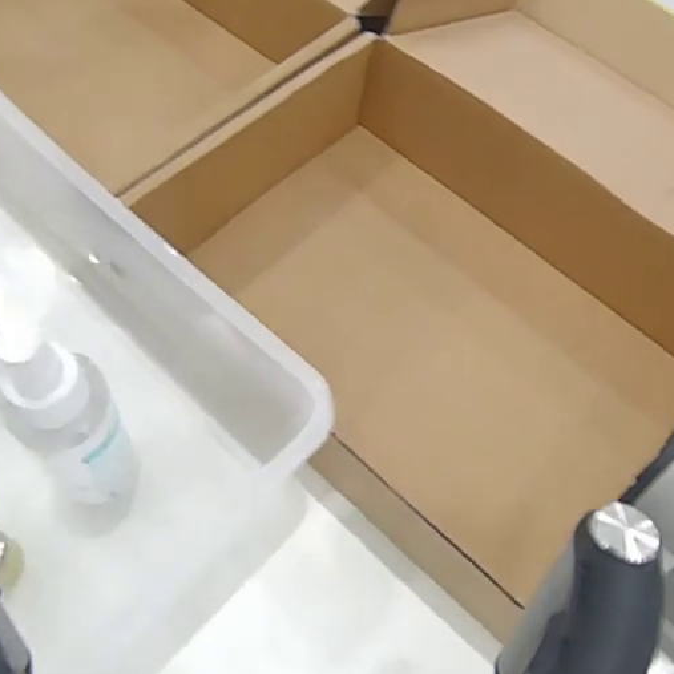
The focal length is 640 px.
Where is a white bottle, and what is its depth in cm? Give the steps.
Pixel: (53, 392)
Edge pixels: (16, 435), (109, 399)
Span in pixels = √((109 − 16)² + (435 − 399)²) = 100 px
True span ≈ 3.4 cm
Depth = focal length × true span / span in pixels = 640 × 3.4 / 100 = 21.8 cm
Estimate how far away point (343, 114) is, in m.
0.41
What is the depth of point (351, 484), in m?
0.29
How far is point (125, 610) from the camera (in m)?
0.29
